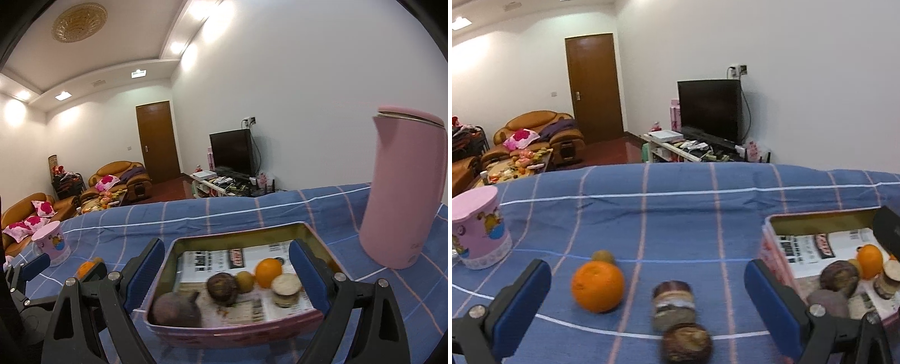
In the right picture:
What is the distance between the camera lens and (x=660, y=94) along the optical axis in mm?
2763

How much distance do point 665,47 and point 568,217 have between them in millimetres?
2608

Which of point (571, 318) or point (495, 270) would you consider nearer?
point (571, 318)

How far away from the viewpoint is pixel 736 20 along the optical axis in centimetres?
136.1

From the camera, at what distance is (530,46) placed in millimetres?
3019

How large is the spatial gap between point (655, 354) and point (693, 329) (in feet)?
0.117

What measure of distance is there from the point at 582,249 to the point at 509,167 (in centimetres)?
187.7

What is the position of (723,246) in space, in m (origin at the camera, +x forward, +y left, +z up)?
(0.253, -0.055, -0.072)

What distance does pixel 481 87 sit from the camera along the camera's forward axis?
2.765 meters

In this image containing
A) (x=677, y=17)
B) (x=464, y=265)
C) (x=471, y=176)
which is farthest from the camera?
(x=471, y=176)

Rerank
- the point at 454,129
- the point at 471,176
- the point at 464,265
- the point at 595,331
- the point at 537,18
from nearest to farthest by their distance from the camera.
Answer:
the point at 595,331 → the point at 464,265 → the point at 471,176 → the point at 454,129 → the point at 537,18

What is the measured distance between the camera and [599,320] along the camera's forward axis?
6.52 inches

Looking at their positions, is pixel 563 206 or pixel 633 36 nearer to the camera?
pixel 563 206

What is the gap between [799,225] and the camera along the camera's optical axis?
236mm

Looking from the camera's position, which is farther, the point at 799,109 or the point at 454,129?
the point at 454,129

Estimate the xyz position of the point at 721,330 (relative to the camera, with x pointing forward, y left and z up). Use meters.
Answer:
(0.157, -0.040, -0.117)

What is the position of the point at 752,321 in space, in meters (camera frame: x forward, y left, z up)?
(0.163, -0.068, -0.114)

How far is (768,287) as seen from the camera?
0.084 meters

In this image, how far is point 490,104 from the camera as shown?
2.945 metres

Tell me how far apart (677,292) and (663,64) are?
2746 millimetres

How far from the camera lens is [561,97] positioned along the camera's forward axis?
3589 mm

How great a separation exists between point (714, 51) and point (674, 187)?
1.798m

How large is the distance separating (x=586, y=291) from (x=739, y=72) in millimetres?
1681
